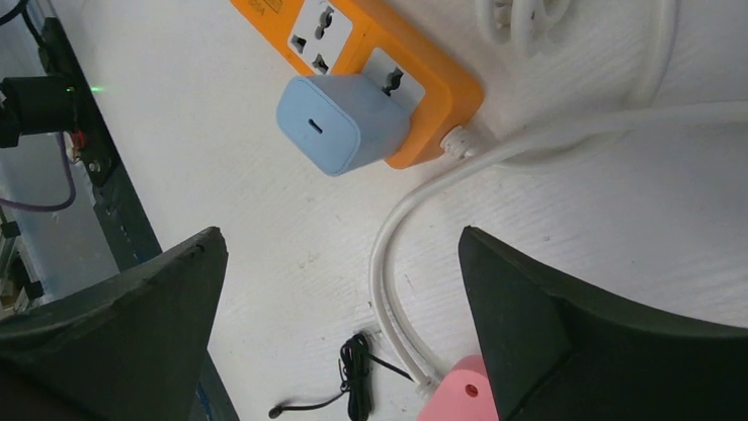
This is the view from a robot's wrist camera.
the light blue charger plug depth value: 6.6 inches
gripper opening for the light blue charger plug: 2.0 inches
measured depth of the orange power strip: 8.3 inches
